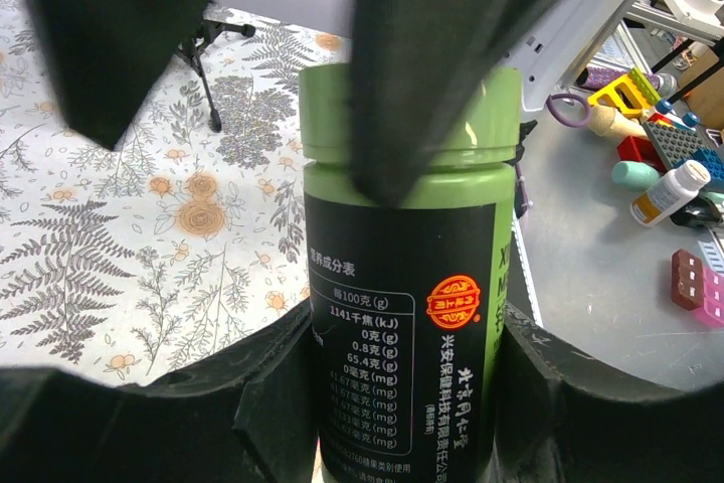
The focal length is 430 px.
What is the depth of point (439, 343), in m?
0.091
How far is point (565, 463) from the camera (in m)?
0.068
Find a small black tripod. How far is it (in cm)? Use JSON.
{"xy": [211, 32], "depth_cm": 53.8}
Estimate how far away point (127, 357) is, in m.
0.350
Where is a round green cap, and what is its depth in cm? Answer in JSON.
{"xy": [481, 143], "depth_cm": 8.2}
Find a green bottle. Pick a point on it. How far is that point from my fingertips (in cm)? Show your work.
Where the fingertips would meet: at (406, 300), depth: about 14.9 cm
Green bottle: at (409, 262), depth: about 8.5 cm
Forward = object depth - fingertip depth = 8.5 - 14.9 = -6.4 cm
Right of the fingertips: about 0.1 cm
Down from the fingertips: about -1.6 cm
Straight-line distance = sqrt(forward^2 + right^2 + down^2) = sqrt((-6.4)^2 + 0.1^2 + (-1.6)^2) = 6.6 cm
